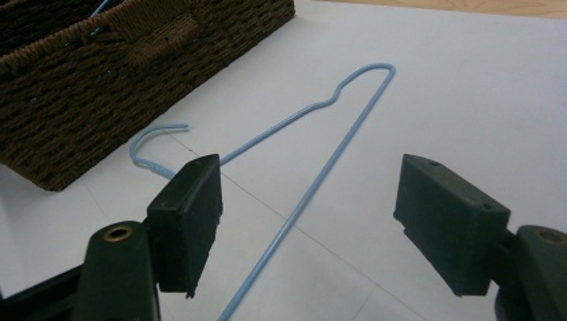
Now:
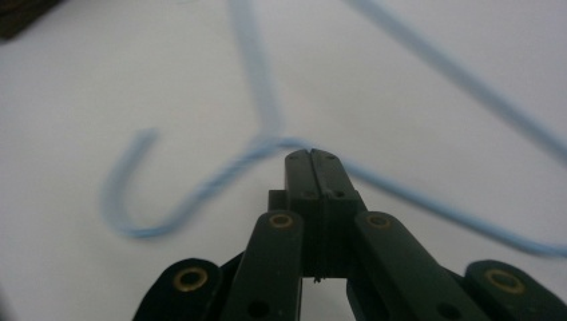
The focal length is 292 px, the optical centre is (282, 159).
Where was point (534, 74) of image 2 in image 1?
[485, 182]
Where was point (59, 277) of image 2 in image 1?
out of view
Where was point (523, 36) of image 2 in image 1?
[469, 152]
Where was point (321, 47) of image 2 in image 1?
[304, 174]
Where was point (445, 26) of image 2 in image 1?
[404, 149]
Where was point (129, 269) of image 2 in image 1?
out of view
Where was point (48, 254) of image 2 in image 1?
out of view
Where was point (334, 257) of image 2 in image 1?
on the gripper
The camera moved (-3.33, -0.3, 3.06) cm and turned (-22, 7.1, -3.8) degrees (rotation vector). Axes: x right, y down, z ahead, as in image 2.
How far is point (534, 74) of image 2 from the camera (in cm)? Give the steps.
Same point in image 1: (485, 182)
Lens distortion: small
With the camera's turn undone = (485, 182) rotated by (22, -7.1, 3.8) degrees = (443, 82)
Shift in x = 443 - 534 = -91 px
Pixels from centre = 443 - 282 = 161 px
Depth = (focal length × move right - pixels from centre × move ahead) / shift = (292 × (-3.33) - 161 × 3.06) / (-91) = (-972.36 - 492.66) / (-91) = -1465.02 / (-91) = 16.1 cm
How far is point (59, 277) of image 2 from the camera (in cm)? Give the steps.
Same point in image 1: out of view, so can't triangulate
Depth ≈ 15.4 cm
